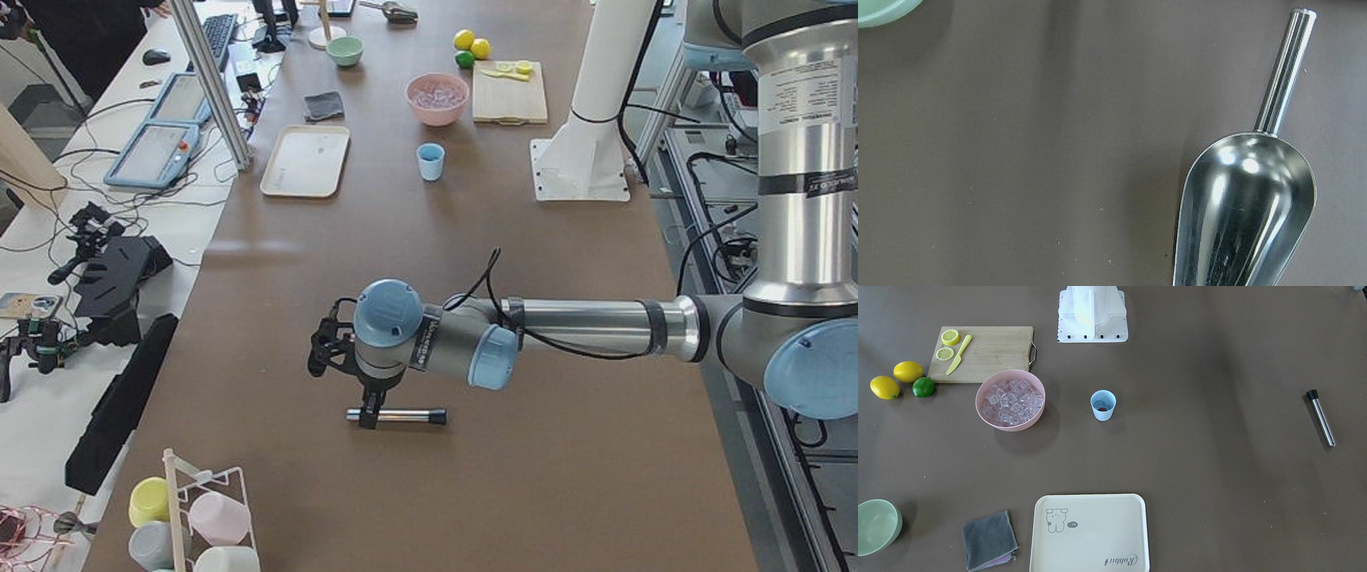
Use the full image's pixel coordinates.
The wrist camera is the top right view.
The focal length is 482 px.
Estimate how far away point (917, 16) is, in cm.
39.4
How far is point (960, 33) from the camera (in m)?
0.394
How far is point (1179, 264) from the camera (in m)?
0.379
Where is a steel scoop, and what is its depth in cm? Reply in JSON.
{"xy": [1247, 223], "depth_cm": 37.1}
